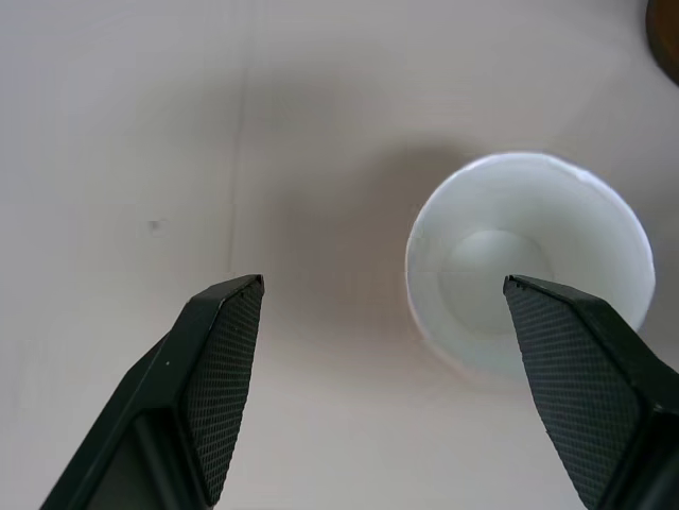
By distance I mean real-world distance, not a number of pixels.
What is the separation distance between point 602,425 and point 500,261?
0.143m

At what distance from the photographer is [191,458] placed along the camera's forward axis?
6.2 cm

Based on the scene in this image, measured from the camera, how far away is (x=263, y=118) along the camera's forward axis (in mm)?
255

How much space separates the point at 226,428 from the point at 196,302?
0.023 m

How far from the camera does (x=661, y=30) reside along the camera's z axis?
0.206 metres

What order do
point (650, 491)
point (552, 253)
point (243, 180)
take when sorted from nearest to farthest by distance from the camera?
point (650, 491), point (552, 253), point (243, 180)

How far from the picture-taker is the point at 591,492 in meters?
0.069

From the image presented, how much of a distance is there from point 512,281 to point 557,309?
0.022 meters

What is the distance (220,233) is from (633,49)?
0.246 m

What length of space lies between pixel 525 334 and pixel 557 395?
0.018 meters

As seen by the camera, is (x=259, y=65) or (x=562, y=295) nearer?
(x=562, y=295)

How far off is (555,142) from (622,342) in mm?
179

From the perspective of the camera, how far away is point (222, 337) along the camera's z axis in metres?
0.073

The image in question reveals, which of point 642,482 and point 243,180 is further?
point 243,180

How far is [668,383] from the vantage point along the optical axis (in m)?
0.060

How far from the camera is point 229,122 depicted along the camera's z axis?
260mm

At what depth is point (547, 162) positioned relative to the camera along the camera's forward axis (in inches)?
5.39

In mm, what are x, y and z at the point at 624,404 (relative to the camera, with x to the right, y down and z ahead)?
(43, 22, 62)

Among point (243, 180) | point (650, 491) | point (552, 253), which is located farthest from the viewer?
point (243, 180)

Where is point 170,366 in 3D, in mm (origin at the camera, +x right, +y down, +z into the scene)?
(-26, 17, 63)

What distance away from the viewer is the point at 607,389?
0.066 m

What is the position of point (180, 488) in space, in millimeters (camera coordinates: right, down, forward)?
(-24, 35, 63)
